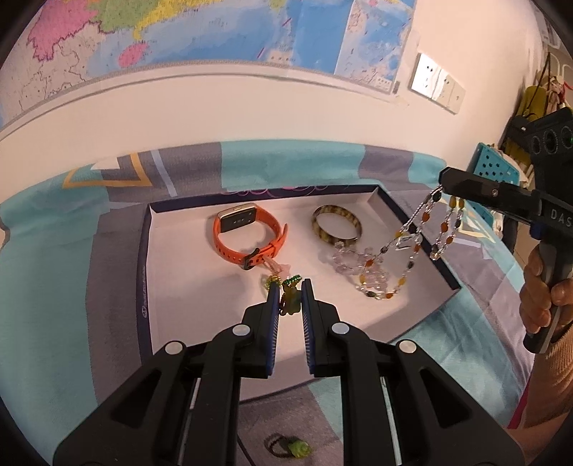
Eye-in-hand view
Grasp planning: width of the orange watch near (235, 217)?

6.7 centimetres

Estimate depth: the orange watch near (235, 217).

21.2 centimetres

